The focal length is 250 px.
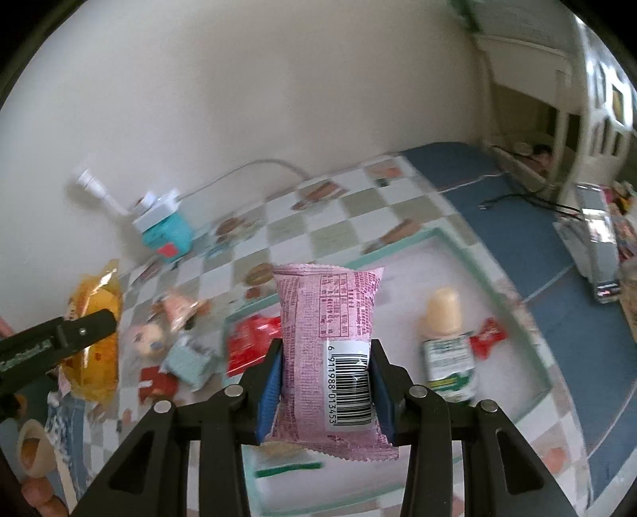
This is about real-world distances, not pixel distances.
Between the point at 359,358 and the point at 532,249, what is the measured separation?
319 millimetres

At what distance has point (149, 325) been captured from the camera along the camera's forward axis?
0.308 meters

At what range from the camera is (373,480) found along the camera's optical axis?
0.528 ft

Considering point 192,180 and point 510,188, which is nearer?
point 510,188

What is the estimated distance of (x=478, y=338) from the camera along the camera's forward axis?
195 mm

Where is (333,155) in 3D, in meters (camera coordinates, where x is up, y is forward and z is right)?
(0.251, 0.445, 0.021)

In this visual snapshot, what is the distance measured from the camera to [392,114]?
396 millimetres

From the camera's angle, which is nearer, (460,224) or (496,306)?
(496,306)

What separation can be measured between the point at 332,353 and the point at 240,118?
430 millimetres

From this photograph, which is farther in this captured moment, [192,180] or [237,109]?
[192,180]

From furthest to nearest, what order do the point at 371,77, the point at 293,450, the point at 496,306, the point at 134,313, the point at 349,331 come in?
the point at 134,313 > the point at 371,77 > the point at 496,306 > the point at 293,450 > the point at 349,331

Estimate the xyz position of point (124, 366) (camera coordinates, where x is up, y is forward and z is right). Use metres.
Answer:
(-0.159, 0.320, -0.368)

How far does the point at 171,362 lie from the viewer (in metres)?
0.253

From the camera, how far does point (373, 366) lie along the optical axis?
0.097 metres

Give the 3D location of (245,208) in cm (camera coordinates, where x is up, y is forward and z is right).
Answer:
(14.7, 47.1, -16.0)

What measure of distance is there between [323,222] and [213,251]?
21.2 cm

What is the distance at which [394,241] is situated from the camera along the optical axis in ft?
1.031

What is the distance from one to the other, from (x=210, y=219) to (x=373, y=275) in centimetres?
47.1

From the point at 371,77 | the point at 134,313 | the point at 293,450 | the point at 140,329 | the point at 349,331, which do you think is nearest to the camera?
the point at 349,331

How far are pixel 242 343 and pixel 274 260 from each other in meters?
0.157

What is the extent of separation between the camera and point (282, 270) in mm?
128

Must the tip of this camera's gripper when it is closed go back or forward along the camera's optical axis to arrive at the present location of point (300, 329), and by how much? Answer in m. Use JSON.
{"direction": "back", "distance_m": 0.024}

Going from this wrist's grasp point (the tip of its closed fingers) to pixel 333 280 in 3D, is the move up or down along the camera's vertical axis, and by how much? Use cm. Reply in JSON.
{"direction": "up", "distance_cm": 3.6}

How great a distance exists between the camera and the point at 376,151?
453 millimetres

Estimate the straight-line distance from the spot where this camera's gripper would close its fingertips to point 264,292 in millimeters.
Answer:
213

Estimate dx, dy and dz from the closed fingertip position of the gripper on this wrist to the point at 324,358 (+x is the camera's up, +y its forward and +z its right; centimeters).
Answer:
(0.4, -3.3, -0.1)

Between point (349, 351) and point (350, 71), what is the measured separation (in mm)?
463
